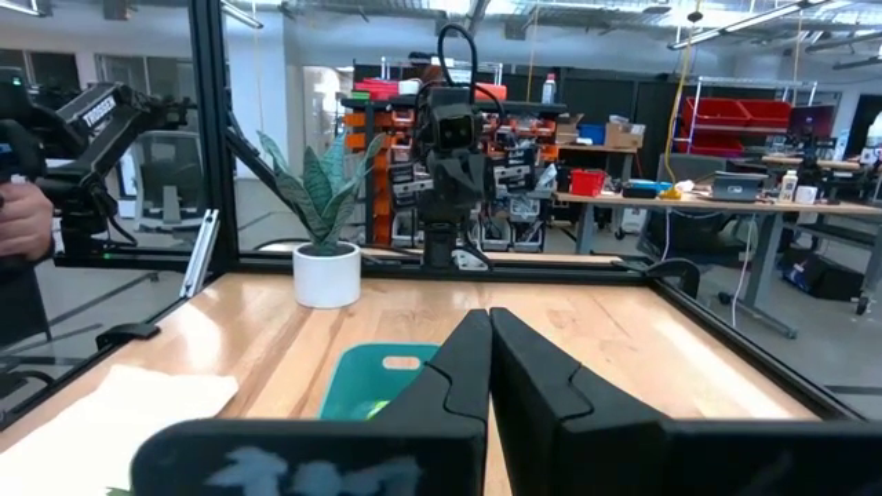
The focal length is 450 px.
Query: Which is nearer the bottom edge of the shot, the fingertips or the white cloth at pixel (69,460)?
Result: The white cloth at pixel (69,460).
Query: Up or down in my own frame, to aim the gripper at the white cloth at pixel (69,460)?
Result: Down.
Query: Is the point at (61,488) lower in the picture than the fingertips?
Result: Yes.
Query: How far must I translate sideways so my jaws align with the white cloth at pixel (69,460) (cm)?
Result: Left by 28.4 cm.
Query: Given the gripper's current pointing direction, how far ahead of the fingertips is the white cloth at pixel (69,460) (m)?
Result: 0.152 m.
